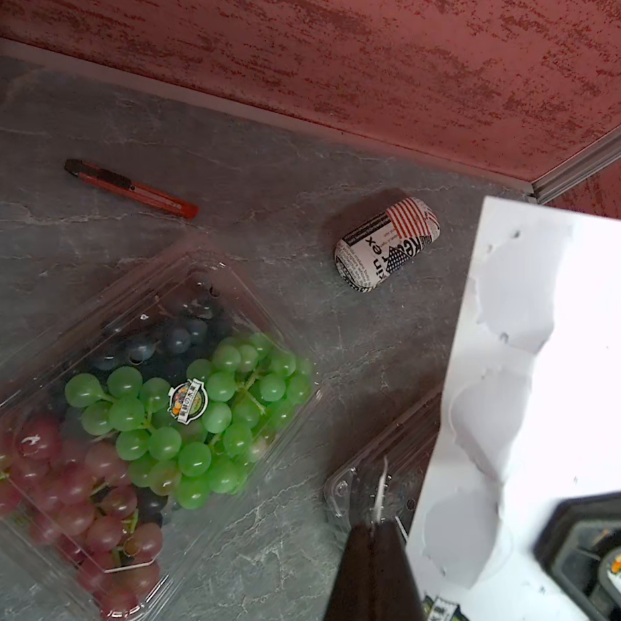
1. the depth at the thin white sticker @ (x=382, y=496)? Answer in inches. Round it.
13 inches
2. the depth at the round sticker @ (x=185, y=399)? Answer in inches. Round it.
11 inches
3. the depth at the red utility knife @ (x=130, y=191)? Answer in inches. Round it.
15 inches
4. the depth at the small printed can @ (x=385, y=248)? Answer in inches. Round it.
19 inches
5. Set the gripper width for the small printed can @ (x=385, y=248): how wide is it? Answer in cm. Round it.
6 centimeters
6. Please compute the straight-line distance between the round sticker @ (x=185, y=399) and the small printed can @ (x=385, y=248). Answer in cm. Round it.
27 centimeters
